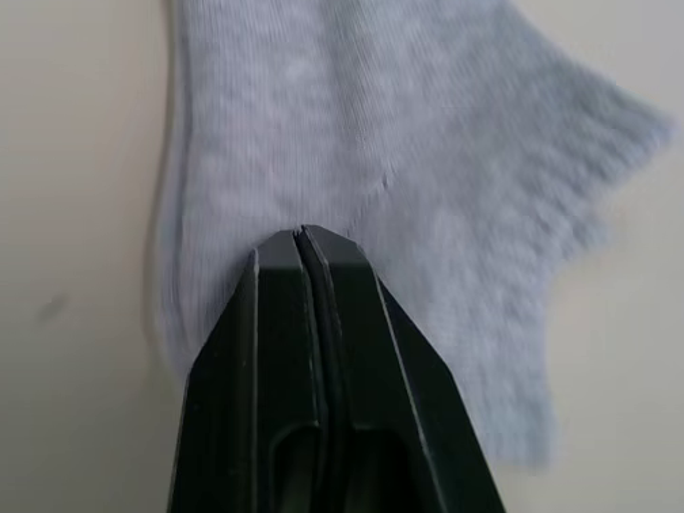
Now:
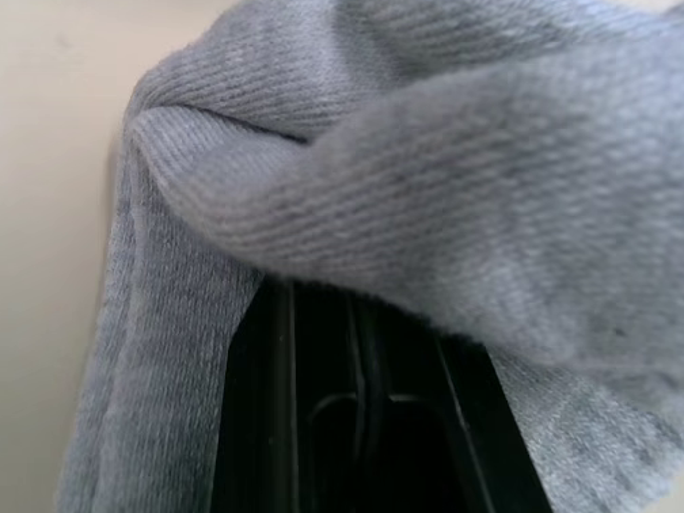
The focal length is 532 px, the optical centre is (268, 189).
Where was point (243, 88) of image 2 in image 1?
moved
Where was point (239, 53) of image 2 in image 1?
moved
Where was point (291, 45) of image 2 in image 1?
moved
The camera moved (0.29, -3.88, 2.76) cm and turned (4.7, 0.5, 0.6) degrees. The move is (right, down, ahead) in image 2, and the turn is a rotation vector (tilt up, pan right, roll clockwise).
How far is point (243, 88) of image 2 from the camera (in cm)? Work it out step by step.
Same point in image 1: it moved, so can't triangulate
Depth by eye ≈ 7.4 cm
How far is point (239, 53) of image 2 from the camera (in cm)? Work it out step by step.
Same point in image 1: it moved, so can't triangulate
Depth by eye ≈ 7.5 cm
